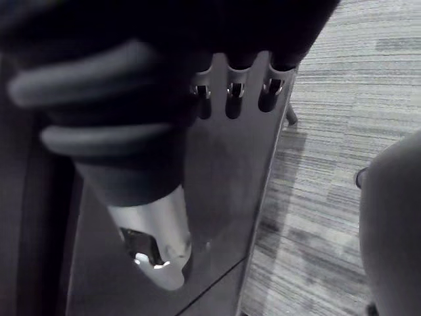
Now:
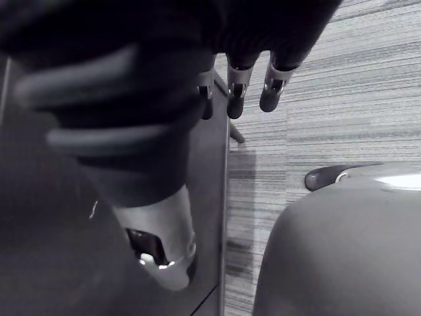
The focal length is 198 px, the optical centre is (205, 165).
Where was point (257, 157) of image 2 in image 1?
[307, 141]
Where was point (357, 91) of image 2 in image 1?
out of view
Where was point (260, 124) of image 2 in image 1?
[318, 105]
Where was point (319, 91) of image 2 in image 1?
[401, 77]
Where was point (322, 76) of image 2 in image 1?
[409, 58]
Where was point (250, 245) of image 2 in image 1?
[279, 227]
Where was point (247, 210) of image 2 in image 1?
[284, 194]
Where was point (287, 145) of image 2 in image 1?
[345, 133]
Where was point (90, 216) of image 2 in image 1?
hidden
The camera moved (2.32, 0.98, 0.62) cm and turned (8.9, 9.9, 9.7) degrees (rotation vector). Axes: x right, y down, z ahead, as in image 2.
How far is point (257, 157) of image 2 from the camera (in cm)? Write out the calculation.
Match in image 1: (307, 141)
Lens distortion: small
Without the rotation = (307, 141) rotated by (-8.9, -9.9, -9.7) degrees = (264, 160)
Disparity in x = 264 - 257 = 7 px, too small to triangulate
Estimated depth ≈ 66.2 cm
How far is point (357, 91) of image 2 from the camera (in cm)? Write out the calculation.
Match in image 1: out of view, so can't triangulate
Estimated depth ≈ 55.8 cm
